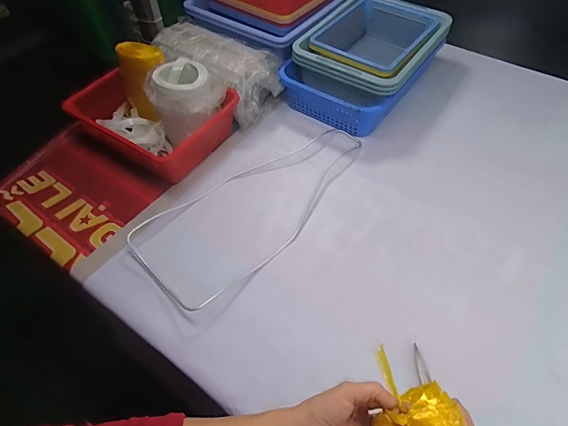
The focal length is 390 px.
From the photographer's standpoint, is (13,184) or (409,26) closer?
(13,184)

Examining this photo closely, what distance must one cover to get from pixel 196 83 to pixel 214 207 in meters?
0.276

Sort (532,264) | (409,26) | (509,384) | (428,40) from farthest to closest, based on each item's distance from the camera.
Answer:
(409,26) → (428,40) → (532,264) → (509,384)

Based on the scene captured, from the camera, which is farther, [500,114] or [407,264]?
[500,114]

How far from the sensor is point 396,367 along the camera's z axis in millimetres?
671

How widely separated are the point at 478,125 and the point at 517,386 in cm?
64.5

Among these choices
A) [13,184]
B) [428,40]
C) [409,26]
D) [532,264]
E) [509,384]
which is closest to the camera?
[509,384]

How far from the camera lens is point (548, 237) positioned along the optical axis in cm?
81.7

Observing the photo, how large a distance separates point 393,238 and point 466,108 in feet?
1.616

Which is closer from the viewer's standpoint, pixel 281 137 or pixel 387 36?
pixel 281 137

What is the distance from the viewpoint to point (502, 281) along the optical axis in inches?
29.70

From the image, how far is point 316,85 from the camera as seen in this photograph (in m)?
1.051

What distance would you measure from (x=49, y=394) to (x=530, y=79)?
149.0 centimetres

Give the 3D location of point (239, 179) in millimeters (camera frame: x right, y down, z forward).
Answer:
(-108, -82, 937)

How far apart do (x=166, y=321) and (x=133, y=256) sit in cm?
17.0

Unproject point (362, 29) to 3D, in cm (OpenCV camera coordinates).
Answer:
(25.1, -59.2, 125.3)

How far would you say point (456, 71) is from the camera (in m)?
1.182

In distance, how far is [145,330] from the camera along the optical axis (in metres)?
0.735

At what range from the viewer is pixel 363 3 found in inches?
47.54

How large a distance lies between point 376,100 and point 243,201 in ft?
1.325

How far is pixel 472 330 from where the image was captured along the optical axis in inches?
27.79

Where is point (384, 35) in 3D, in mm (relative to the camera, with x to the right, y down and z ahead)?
(331, -585, 1280)

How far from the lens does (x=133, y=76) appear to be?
1.001 metres
